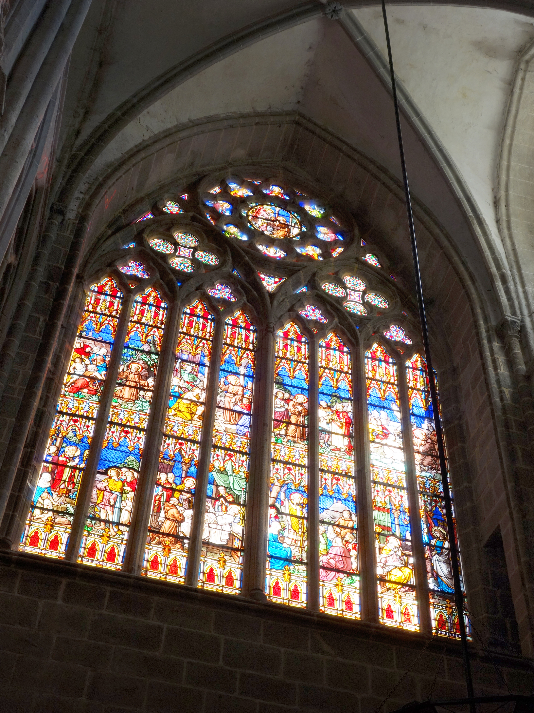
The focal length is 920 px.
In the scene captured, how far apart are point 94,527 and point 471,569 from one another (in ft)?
12.4

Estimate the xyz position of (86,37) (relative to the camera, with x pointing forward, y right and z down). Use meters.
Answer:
(11.05, -2.16, -3.81)

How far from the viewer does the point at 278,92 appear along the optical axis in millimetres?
12641

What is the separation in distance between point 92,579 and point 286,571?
1.94 metres

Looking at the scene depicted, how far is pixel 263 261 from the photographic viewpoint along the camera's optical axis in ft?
39.3

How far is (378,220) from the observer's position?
13.1 metres

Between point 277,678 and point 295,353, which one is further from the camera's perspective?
point 295,353

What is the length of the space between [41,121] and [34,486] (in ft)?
11.0

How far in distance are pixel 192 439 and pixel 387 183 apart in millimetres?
5040

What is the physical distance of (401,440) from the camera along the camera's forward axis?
10.4 meters

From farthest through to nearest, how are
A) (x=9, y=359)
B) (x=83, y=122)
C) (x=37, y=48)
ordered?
(x=83, y=122) → (x=9, y=359) → (x=37, y=48)

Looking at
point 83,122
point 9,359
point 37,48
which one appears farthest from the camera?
point 83,122

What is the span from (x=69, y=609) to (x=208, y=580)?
4.77ft

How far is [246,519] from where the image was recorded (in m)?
9.02

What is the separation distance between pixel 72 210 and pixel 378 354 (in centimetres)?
409

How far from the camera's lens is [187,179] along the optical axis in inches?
495

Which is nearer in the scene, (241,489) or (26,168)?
(26,168)

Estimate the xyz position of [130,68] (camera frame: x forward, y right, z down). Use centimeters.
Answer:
(1127, -166, -351)

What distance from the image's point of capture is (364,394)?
10.6 meters

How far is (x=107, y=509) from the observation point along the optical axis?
342 inches

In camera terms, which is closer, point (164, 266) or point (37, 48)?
point (37, 48)

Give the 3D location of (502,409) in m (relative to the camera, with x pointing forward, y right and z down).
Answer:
(9.98, 2.55, 0.57)

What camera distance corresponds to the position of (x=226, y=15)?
11.6 metres
